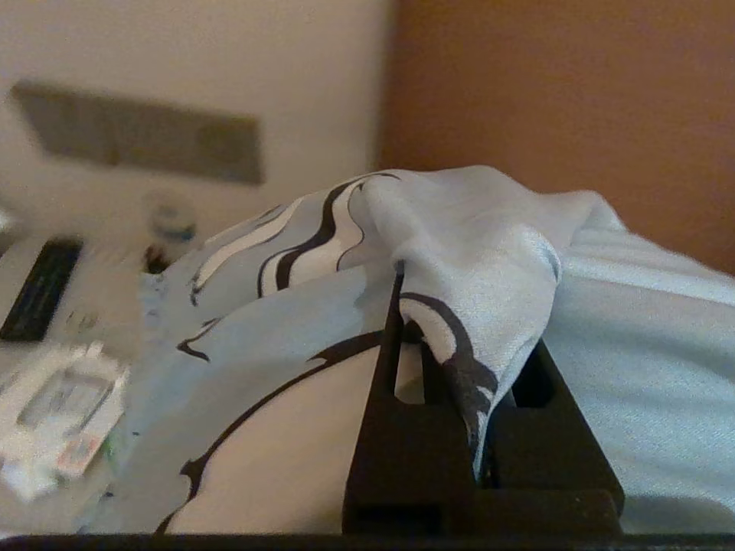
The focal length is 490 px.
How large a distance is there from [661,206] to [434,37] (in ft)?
0.911

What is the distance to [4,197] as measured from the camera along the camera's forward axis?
0.721 metres

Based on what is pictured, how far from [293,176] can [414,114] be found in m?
0.201

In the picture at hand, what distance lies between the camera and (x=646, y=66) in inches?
15.44

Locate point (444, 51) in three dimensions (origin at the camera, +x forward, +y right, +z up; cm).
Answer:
(42.8, 6.7, 19.6)

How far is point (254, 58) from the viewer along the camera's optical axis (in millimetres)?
525

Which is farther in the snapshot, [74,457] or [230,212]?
[230,212]

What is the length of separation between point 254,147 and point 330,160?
0.091 meters

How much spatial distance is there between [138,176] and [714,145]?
0.655m

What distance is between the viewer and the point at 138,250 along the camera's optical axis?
755 mm

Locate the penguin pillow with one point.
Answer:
[475,252]

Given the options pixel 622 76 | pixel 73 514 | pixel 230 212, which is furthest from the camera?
pixel 230 212

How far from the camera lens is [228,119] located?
0.580m

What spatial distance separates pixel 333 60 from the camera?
51.1 cm

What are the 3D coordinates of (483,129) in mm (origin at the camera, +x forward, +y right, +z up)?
(465, 111, 140)

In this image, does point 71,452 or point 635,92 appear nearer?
point 635,92

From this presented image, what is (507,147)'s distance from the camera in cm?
47.0

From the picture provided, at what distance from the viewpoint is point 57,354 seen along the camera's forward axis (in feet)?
2.069
